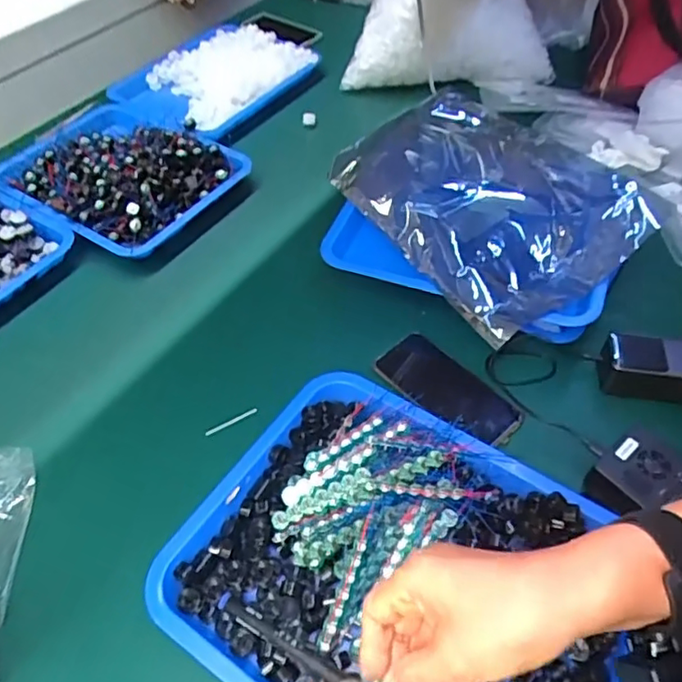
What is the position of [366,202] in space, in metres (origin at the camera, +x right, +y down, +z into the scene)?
(0.032, -0.173, 0.735)

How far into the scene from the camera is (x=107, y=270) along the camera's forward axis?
838mm

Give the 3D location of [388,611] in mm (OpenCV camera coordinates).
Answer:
(26, 149, 329)

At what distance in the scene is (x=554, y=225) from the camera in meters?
0.682

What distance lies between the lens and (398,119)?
745 mm

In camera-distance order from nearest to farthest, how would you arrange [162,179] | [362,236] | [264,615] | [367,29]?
1. [264,615]
2. [362,236]
3. [162,179]
4. [367,29]

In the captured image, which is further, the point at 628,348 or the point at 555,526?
the point at 628,348

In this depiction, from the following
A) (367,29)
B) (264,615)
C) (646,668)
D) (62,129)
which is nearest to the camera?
(646,668)

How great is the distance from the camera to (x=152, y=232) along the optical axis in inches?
31.65

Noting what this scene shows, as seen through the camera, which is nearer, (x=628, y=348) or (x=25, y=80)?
(x=628, y=348)

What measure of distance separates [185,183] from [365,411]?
432mm

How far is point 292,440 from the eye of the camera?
61.3 centimetres

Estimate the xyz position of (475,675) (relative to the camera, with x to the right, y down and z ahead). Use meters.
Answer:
(0.066, 0.163, 0.292)

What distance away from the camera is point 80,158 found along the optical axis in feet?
2.883

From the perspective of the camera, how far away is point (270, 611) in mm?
514

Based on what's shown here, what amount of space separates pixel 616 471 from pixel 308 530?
29.2cm

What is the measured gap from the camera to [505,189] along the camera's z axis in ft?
2.304

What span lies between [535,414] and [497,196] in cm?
26.0

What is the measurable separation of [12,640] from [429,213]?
1.995ft

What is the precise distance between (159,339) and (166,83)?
1.463ft

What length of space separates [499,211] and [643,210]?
6.36 inches

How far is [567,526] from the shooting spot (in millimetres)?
544

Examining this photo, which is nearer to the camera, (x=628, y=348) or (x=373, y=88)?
(x=628, y=348)
